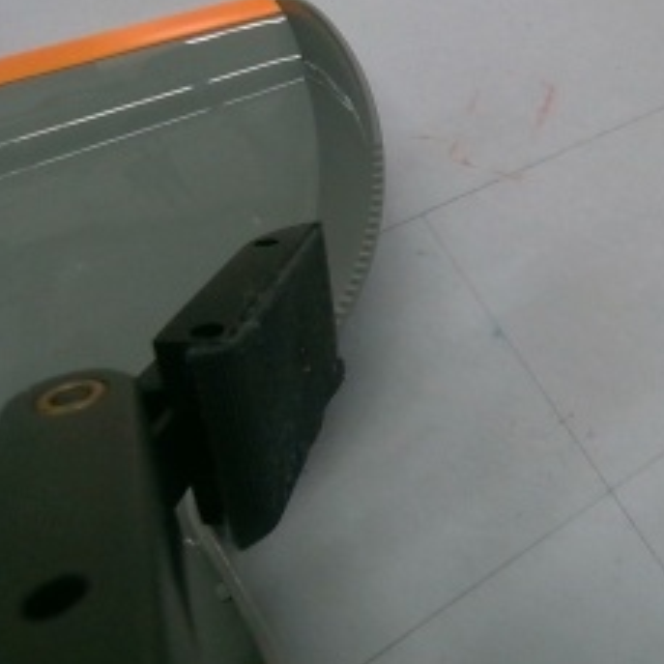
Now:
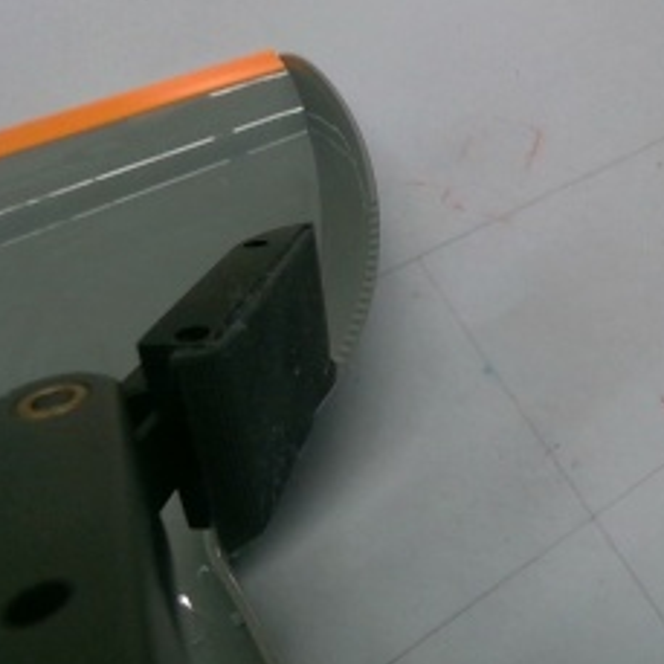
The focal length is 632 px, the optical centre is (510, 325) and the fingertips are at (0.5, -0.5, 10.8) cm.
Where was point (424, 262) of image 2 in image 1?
[430, 219]
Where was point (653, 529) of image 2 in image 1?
out of view
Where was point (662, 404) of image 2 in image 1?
out of view
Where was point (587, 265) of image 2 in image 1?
[602, 226]
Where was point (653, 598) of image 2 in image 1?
out of view
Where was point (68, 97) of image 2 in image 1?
[36, 36]
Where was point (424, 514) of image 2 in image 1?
[430, 486]
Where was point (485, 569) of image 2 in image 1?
[495, 546]
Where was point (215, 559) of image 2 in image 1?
[203, 532]
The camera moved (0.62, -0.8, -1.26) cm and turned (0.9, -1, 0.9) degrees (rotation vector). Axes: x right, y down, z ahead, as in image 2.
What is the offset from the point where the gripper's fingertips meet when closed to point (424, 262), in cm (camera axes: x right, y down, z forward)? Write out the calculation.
Match in image 1: (430, 219)
Lens distortion: small
With the camera's turn undone = (430, 219) rotated by (-0.9, 1, -0.9) degrees = (440, 231)
Shift in y = 231 - 262 = -31 px
Pixels from centre = 231 - 325 = -94 px
Depth = (focal length * move down - pixels from centre * move ahead) / shift = (632 * (-0.8) - (-94) * (-1.26)) / (-31) = (-505.6 - 118.44) / (-31) = -624.04 / (-31) = 20.1 cm
Right of the camera = (x - centre x) * depth / focal length = (424 - 510) * 20.1 / 632 = -2.7 cm
Down from the camera = (y - centre y) * depth / focal length = (262 - 325) * 20.1 / 632 = -2.0 cm
From the fingertips = (right, down, depth) - fingertips = (-2.7, -2.0, 20.1) - (0.5, -0.5, 10.8) = (-3.2, -1.5, 9.3) cm
If I closed now, would that point be between the fingertips? no
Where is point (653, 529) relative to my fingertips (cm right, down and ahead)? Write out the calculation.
Match in image 1: out of view, so can't triangulate
Depth: about 16.8 cm
Right of the camera = (x - centre x) * depth / focal length = (653 - 510) * 16.8 / 632 = 3.8 cm
Down from the camera = (y - centre y) * depth / focal length = (529 - 325) * 16.8 / 632 = 5.4 cm
From the fingertips = (right, down, depth) - fingertips = (3.8, 5.4, 16.8) - (0.5, -0.5, 10.8) = (3.3, 5.9, 6.0) cm
If I closed now, would that point be between the fingertips? no
